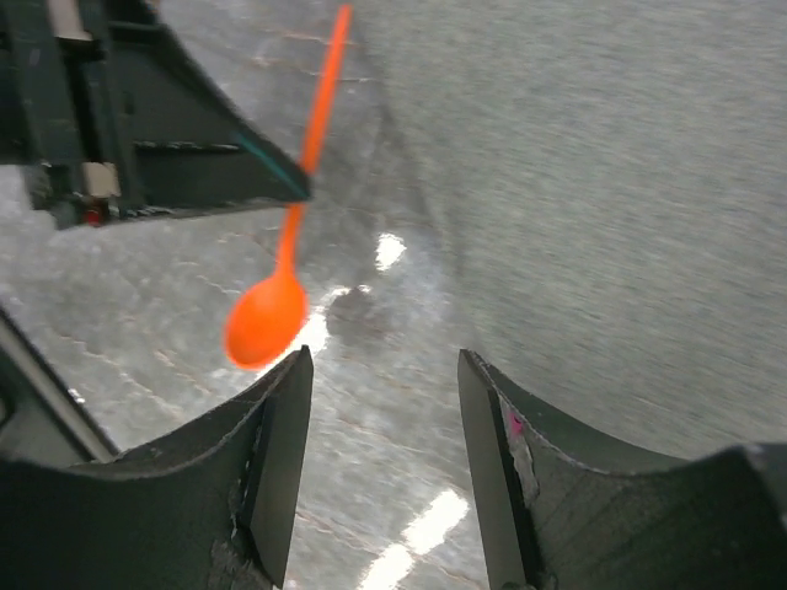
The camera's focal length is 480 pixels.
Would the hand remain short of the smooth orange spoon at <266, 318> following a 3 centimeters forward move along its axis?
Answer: Yep.
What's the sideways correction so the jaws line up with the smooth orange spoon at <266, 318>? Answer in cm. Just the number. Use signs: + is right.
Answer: -5.4
